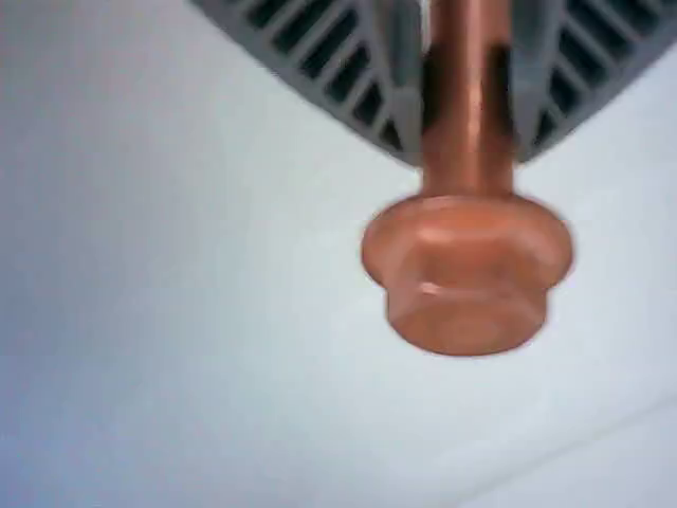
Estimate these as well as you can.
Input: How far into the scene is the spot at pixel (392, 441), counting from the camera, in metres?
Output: Looks like 0.275 m.
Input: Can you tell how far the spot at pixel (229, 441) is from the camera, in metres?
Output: Roughly 0.280 m from the viewpoint.
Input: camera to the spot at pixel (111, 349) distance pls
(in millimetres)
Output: About 293 mm from the camera.
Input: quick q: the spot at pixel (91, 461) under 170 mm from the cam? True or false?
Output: False
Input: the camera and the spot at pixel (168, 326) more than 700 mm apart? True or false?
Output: False
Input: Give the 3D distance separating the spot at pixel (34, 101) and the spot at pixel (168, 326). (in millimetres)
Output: I get 185 mm.
